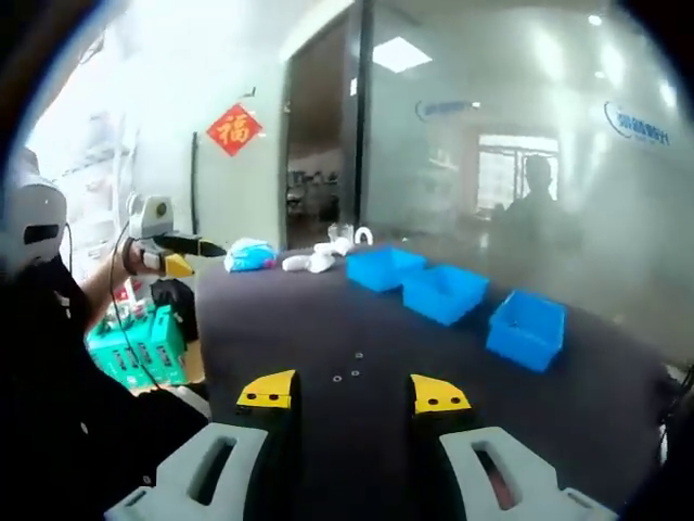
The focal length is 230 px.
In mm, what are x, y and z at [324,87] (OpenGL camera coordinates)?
(-216, 1149, -1119)

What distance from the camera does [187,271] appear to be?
22.9 centimetres

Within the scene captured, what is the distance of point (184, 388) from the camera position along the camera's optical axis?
304mm

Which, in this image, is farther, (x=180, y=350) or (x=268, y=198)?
(x=268, y=198)

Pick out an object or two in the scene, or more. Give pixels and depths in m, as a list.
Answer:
- dark table [271,327]: 0.342 m

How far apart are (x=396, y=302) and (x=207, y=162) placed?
166.6cm

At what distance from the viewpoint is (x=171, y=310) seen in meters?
1.09

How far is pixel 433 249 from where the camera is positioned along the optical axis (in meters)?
0.76

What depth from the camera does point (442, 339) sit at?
33.0 cm

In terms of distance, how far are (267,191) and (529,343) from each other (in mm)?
1800

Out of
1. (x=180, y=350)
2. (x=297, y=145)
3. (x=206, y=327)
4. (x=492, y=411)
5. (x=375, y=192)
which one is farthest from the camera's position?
(x=297, y=145)

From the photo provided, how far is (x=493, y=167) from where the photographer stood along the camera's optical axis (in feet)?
1.72

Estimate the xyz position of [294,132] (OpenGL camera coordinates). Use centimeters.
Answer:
(-49.0, 102.9, -148.5)

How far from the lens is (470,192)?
0.60 meters

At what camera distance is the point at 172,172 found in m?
1.15

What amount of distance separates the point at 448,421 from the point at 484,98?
769 mm

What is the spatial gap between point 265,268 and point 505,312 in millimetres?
575

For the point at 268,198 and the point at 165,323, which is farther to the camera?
the point at 268,198
